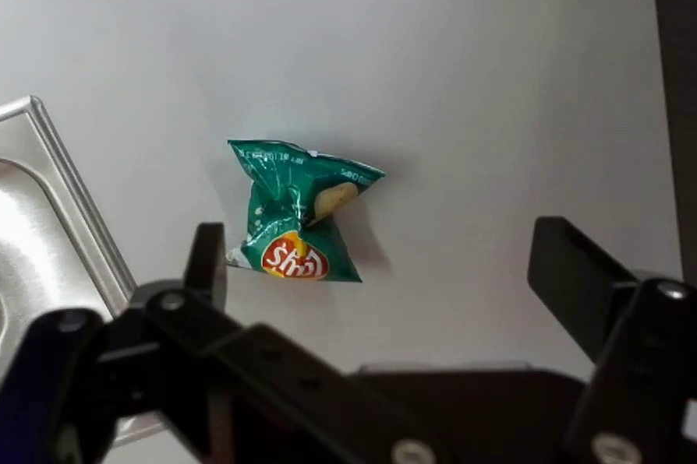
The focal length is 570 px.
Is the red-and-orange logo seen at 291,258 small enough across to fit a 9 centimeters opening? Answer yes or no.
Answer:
yes
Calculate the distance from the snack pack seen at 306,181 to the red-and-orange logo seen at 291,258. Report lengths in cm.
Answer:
That's roughly 7 centimeters.
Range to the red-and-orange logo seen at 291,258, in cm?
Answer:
Depth: 47 centimeters.
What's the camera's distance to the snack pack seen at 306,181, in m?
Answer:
0.44 meters from the camera.
